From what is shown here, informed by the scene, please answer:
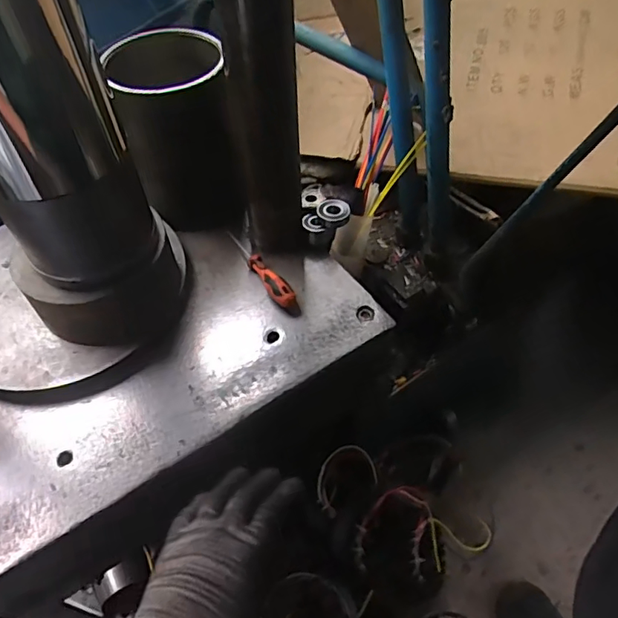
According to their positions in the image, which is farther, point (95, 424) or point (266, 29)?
point (95, 424)

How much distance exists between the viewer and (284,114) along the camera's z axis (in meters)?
0.499

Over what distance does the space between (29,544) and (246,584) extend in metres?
0.204

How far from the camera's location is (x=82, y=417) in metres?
0.491

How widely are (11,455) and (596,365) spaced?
3.483 ft

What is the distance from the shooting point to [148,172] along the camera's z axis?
585mm

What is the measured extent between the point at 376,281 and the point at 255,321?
22.8 cm

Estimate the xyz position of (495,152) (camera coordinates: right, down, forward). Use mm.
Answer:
(265, -223, 726)

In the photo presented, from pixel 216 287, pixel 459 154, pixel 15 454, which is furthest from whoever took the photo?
pixel 459 154

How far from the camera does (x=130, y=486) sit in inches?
17.82

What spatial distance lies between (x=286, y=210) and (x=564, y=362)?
82.2 cm

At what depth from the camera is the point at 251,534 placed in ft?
1.226

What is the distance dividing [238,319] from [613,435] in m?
0.913

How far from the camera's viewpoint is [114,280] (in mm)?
476

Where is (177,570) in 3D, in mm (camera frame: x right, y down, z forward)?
(-92, 183, 357)

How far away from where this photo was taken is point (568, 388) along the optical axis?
1.119 metres

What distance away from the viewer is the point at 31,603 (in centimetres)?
46.5

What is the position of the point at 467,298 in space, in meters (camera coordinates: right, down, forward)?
(0.214, -0.014, 0.688)

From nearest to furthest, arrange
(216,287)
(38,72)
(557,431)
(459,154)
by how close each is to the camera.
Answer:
(38,72) → (216,287) → (459,154) → (557,431)

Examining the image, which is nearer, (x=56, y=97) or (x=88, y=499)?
(x=56, y=97)

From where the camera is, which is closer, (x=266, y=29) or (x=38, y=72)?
(x=38, y=72)

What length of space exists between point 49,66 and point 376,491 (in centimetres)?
64.0

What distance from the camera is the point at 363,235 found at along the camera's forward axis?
669 mm
